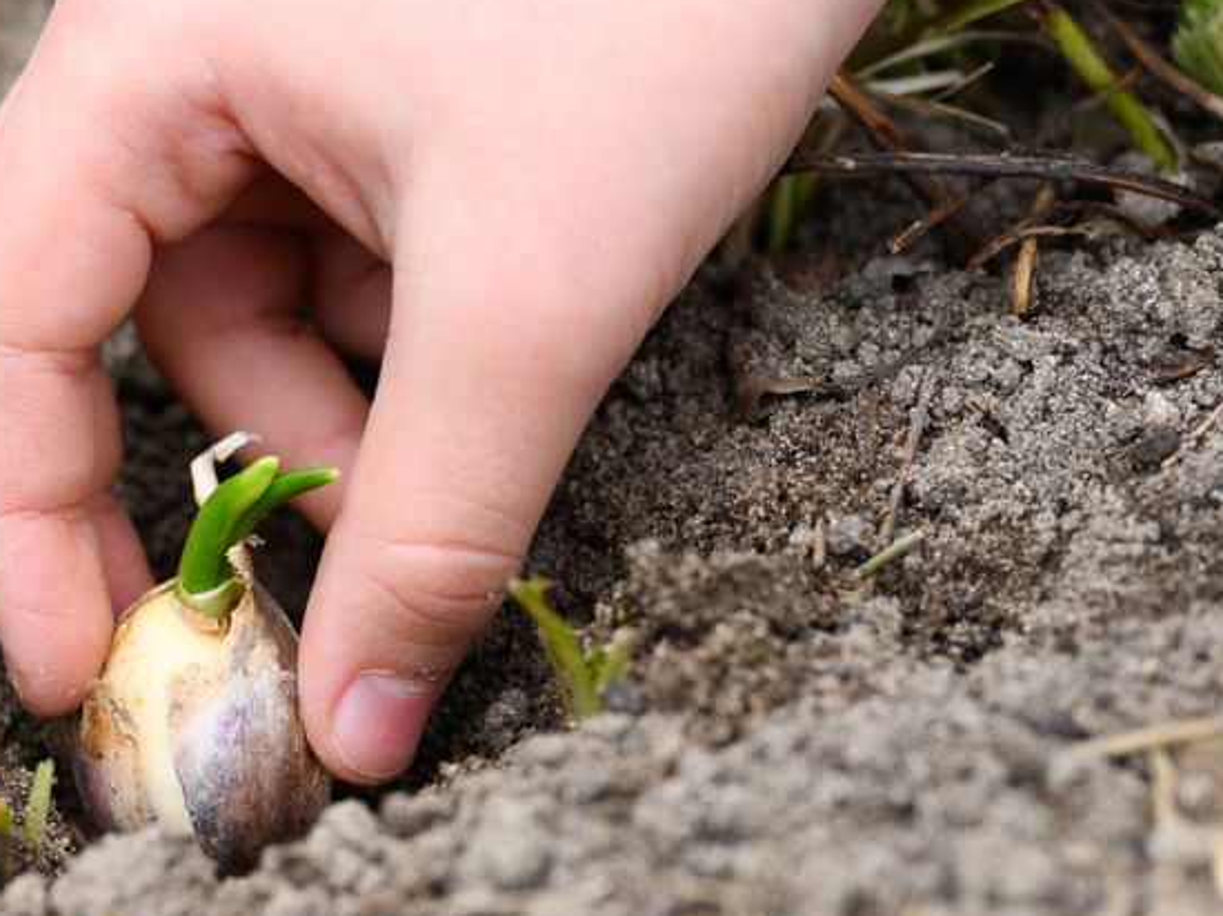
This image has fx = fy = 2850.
| width (the sprouting garlic clove) | 2.1 centimeters |
